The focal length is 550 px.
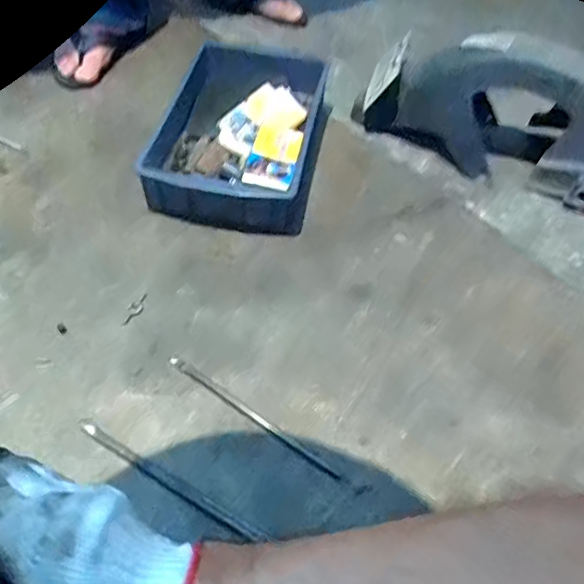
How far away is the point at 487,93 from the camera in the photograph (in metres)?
1.140

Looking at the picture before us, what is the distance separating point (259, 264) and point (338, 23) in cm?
81.7

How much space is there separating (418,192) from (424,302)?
21.7 centimetres

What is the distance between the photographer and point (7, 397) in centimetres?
65.2

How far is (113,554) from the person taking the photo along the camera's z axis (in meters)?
0.262

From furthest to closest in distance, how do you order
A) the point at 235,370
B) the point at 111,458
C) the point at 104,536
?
1. the point at 235,370
2. the point at 111,458
3. the point at 104,536

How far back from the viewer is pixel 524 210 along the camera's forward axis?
3.338 ft

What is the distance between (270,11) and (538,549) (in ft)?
4.403

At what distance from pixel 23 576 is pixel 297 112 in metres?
0.864

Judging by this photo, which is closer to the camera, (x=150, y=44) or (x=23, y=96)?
(x=23, y=96)

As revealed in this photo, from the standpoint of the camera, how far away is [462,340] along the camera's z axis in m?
0.753

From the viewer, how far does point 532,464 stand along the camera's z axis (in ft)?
2.095

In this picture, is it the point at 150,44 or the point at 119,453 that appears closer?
the point at 119,453

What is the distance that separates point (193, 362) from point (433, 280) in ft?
1.233

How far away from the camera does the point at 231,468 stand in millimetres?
612

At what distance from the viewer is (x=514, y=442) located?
65.3 centimetres

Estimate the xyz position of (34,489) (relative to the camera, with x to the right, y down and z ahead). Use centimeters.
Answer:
(-12.7, 9.8, 27.0)

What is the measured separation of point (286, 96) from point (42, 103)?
0.454 meters

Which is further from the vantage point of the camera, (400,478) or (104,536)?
(400,478)

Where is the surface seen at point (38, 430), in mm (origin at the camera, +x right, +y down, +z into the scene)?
(-290, 158, 627)

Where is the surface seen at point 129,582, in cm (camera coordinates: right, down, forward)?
(-7.6, 13.6, 25.6)

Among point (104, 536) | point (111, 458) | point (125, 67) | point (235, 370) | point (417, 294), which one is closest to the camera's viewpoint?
point (104, 536)

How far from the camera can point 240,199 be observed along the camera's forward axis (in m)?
0.792
